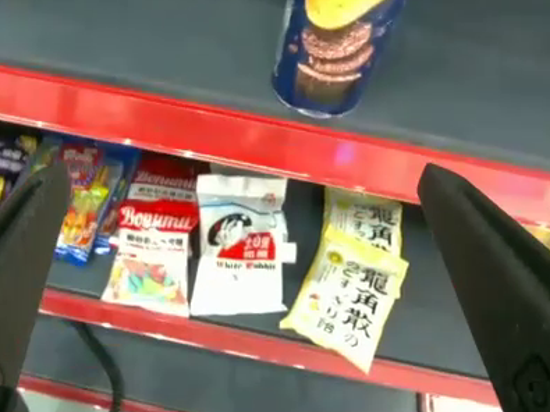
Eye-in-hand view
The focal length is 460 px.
1. From where this photo was taken, how far away is the surface at [319, 355] (inches)? Digits only.
26.4
2. I'd like the distance from the camera to the surface at [394, 227]. Measure in inches. Digits only.
31.1
3. Give the depth of the surface at [251, 350] relative to the camera. Measure in inches. Digits only.
26.7
4. Can you tell how far the surface at [437, 287] is from the camera (inches)? Digits only.
30.3
5. Say the depth of the surface at [247, 255]. Measure in inches. Digits only.
26.9
6. how far away is the surface at [216, 56] from the camera in this shot
Measure in inches. Digits only.
13.4
